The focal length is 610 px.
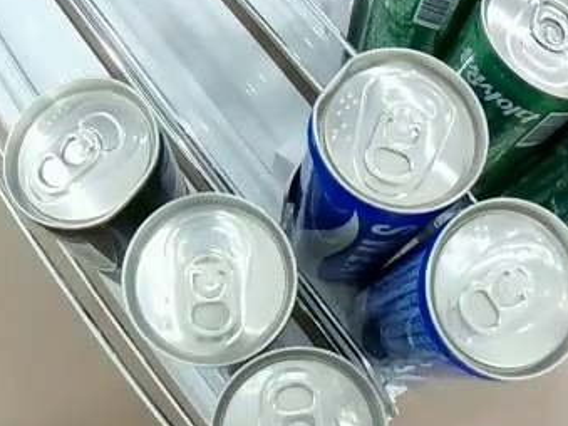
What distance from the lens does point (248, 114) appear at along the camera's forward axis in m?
0.317

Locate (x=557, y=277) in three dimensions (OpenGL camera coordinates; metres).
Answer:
(0.080, -0.017, -0.164)

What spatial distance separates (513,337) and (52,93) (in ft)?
0.534

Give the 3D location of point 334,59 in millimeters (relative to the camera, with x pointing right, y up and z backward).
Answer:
(27, 85, -326)

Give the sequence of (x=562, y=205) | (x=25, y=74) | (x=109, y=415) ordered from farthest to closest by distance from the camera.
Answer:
(x=25, y=74), (x=109, y=415), (x=562, y=205)

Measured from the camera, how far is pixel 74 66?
1.060 feet

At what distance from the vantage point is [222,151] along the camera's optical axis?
1.024 ft

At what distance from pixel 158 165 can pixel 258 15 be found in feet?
0.580

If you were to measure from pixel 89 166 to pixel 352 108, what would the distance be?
82mm

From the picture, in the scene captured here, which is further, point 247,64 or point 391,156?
point 247,64

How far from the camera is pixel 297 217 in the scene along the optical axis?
24.5cm

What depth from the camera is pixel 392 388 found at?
0.938 ft

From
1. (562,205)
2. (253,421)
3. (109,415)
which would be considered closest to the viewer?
(253,421)

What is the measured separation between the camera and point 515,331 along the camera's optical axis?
160 mm

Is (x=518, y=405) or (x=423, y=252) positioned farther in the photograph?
(x=518, y=405)

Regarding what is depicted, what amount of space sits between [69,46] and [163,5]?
5.9cm

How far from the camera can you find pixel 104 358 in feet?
0.945

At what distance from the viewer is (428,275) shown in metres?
0.161

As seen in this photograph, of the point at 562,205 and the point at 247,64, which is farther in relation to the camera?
the point at 247,64

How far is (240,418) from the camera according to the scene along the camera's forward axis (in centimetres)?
16.6

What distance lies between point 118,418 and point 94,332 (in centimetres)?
4.5

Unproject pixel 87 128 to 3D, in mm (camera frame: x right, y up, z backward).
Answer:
(-62, 28, -185)

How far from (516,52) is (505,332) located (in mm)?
90
